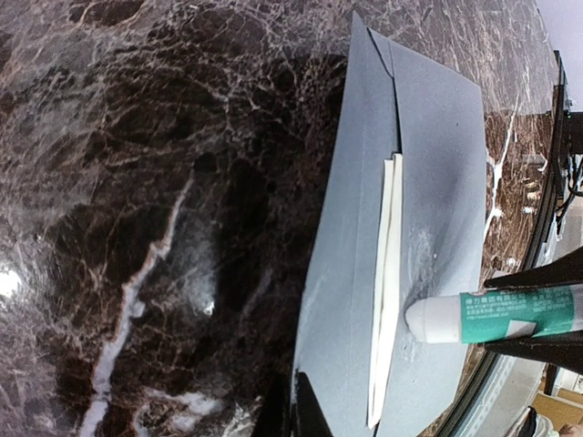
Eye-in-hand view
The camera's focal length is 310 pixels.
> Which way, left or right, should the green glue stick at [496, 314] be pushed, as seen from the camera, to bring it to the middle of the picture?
Left.
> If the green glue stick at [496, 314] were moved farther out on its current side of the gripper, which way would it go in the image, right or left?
Right.
